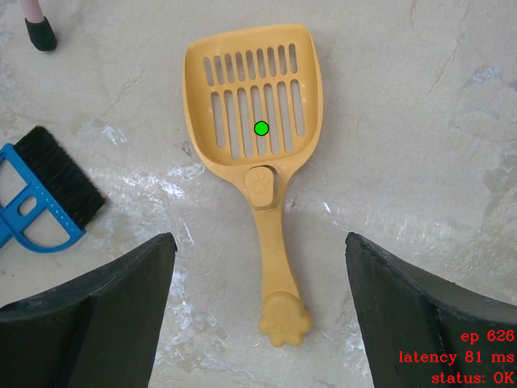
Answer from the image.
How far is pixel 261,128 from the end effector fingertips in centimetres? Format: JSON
{"value_cm": 16.4}
